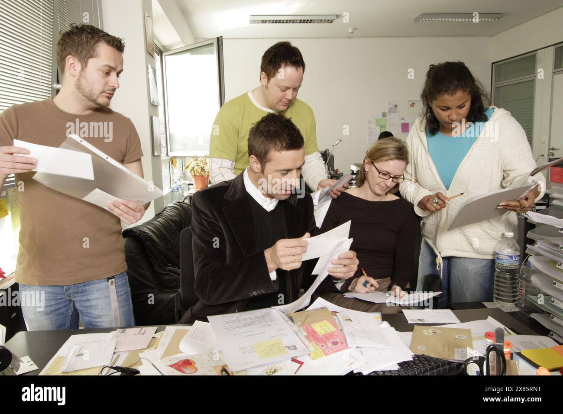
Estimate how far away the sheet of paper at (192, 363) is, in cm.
102.1
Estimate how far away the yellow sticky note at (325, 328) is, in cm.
119.2
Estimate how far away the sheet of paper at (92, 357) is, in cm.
111.2
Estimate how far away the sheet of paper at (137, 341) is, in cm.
120.3
